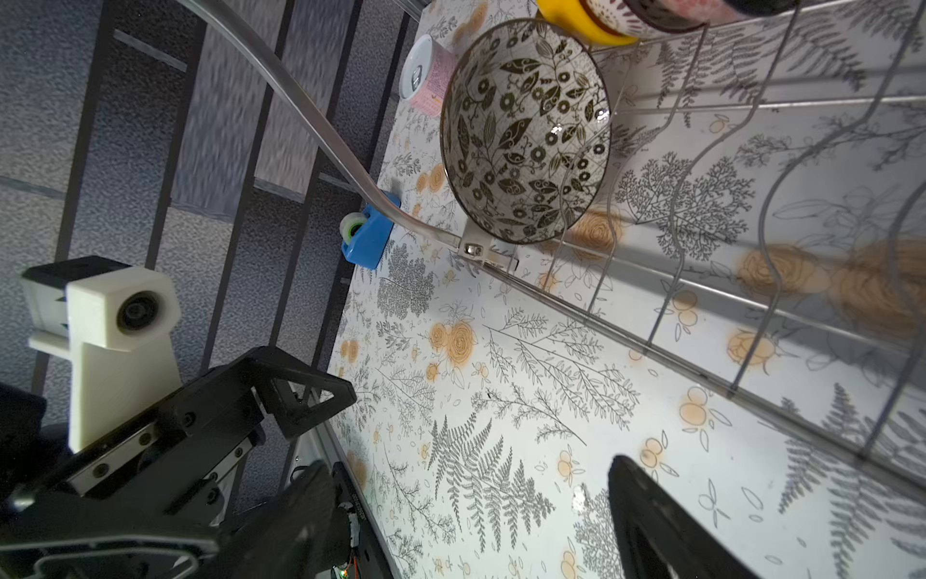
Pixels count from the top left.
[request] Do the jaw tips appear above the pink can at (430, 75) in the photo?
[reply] no
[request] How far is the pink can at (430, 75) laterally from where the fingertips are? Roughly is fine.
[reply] 5 centimetres left
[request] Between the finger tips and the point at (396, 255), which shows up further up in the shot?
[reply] the point at (396, 255)
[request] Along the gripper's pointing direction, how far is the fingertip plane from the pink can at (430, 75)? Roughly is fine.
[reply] 39 centimetres
